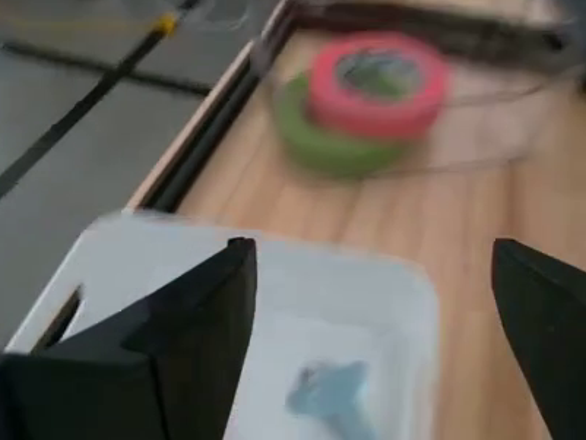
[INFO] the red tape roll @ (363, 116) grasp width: 12 cm
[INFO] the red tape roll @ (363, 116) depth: 38 cm
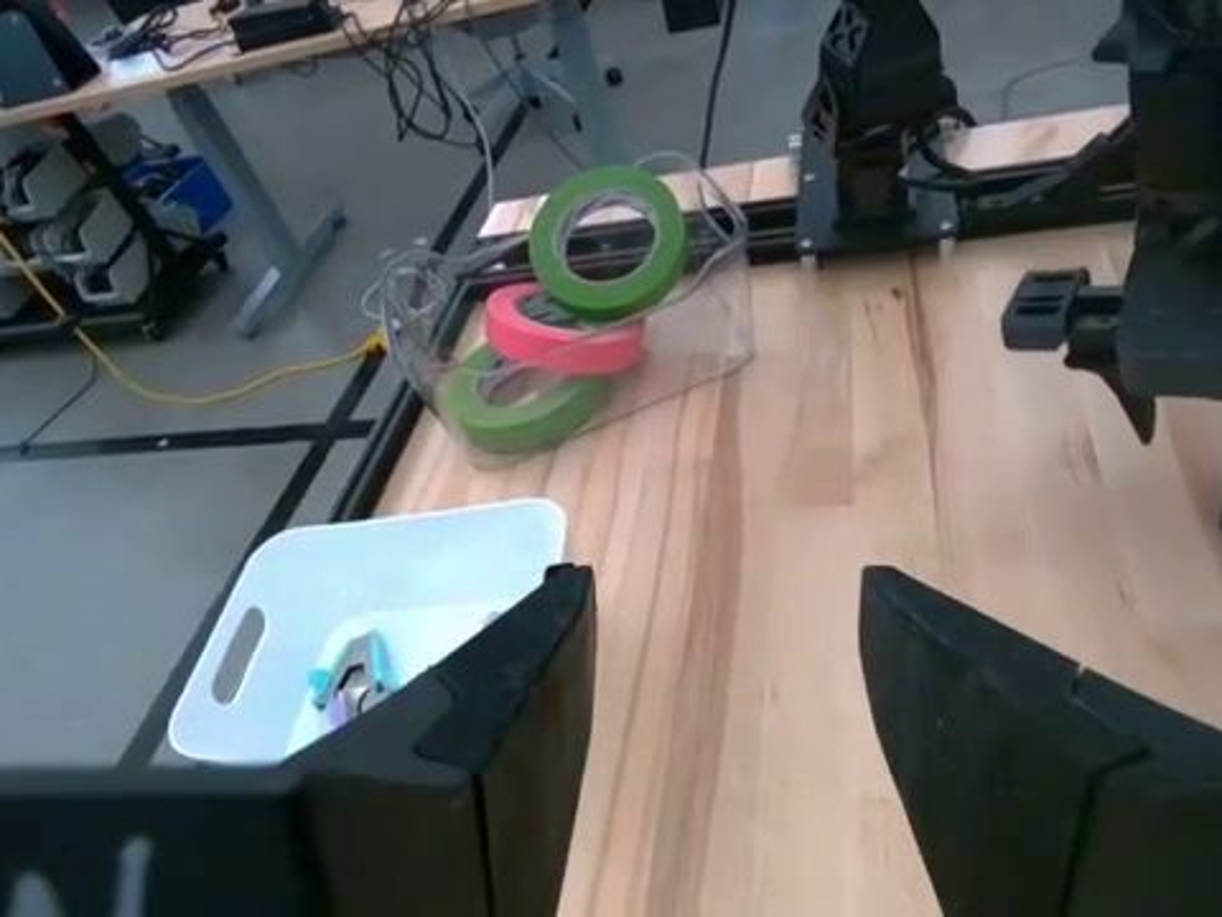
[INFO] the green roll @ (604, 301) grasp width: 12 cm
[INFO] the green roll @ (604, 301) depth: 60 cm
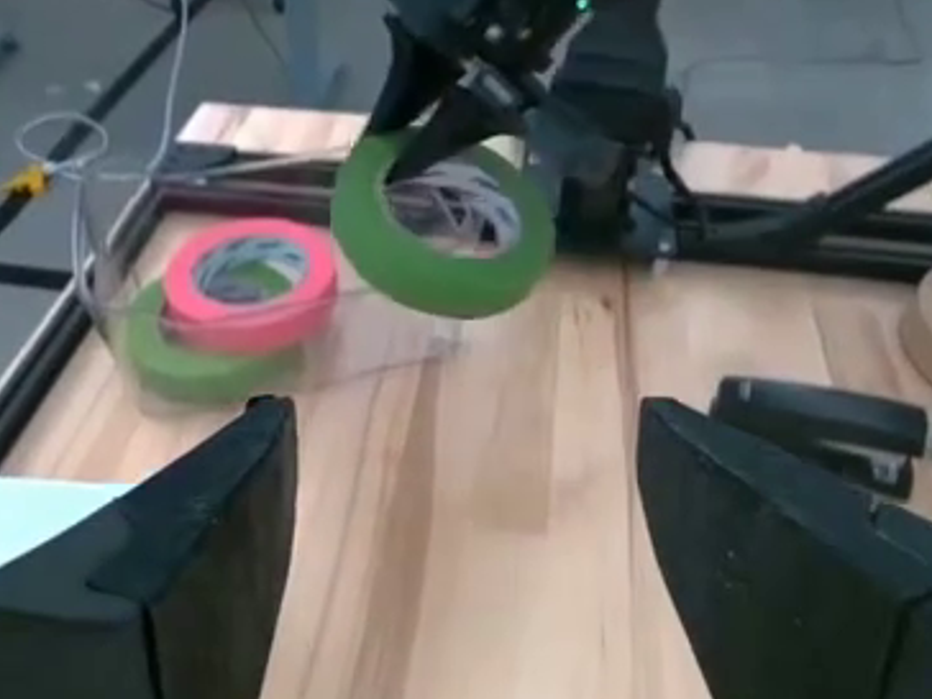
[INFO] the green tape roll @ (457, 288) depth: 40 cm
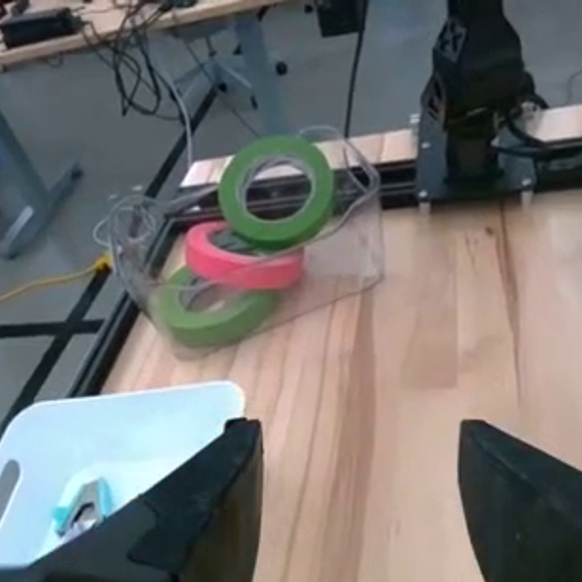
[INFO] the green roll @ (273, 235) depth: 61 cm
